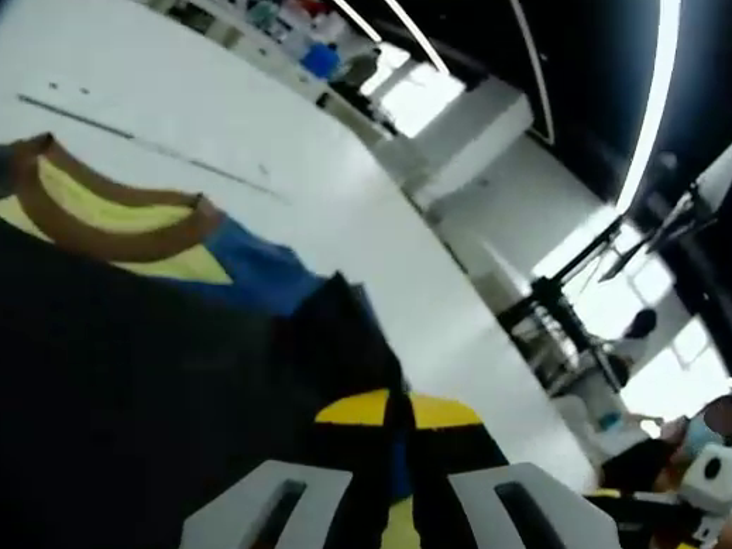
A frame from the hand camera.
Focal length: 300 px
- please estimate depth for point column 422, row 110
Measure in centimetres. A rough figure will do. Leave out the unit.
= 447
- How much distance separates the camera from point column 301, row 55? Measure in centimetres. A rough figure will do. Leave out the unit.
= 190
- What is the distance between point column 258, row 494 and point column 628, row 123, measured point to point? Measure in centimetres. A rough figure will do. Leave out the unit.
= 382
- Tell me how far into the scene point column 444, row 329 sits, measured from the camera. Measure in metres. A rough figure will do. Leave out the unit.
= 0.32
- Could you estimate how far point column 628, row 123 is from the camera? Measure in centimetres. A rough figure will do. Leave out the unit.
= 198
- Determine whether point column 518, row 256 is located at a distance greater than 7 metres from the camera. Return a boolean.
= False
